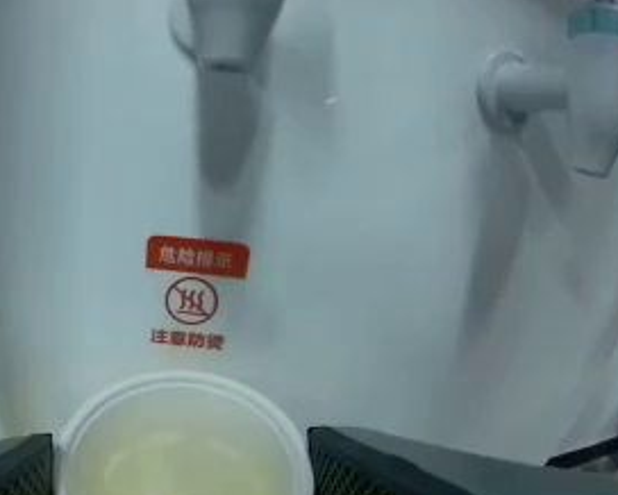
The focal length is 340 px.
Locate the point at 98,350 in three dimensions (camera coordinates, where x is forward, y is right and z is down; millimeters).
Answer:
(102, -72, 37)

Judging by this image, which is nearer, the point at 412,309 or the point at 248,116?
the point at 248,116

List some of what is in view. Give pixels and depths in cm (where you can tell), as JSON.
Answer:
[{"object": "blue tap", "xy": [598, 78]}, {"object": "cup", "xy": [182, 491]}, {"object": "red label", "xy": [198, 294], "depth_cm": 10.9}]

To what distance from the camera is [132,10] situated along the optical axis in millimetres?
79

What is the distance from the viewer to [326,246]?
11.9 cm

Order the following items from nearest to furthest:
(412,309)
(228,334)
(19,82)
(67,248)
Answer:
1. (19,82)
2. (67,248)
3. (228,334)
4. (412,309)

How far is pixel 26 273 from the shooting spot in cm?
8.3

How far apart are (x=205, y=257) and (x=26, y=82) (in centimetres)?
7.6

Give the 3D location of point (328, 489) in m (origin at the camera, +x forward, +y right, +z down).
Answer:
(0.088, 0.010, 0.068)

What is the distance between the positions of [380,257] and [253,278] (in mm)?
46

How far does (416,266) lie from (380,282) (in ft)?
0.050

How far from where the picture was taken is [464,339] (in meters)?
0.152

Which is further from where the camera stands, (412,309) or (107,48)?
(412,309)

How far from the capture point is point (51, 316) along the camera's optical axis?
9.2 centimetres

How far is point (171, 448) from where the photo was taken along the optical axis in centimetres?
9.3

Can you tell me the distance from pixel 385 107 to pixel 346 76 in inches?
0.64

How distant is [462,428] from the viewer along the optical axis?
0.171 m

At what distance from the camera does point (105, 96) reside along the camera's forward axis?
3.25 inches
